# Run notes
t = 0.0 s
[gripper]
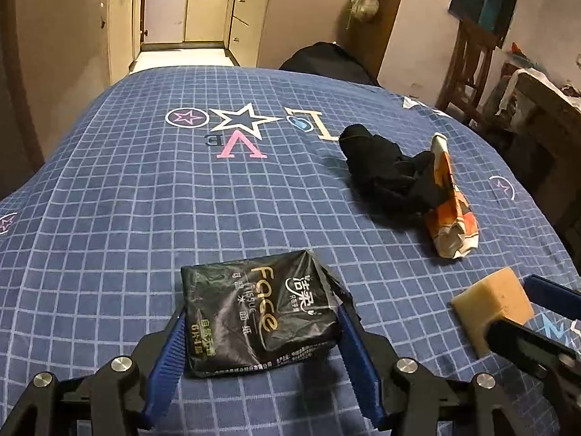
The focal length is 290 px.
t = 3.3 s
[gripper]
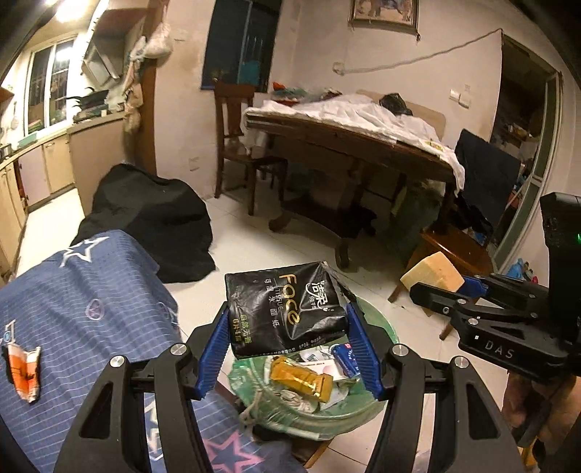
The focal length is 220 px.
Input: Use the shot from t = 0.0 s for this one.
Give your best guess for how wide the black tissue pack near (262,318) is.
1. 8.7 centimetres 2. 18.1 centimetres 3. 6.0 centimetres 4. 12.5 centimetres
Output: 3
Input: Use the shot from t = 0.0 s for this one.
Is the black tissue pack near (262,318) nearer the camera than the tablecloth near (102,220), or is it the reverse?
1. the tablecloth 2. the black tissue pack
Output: 2
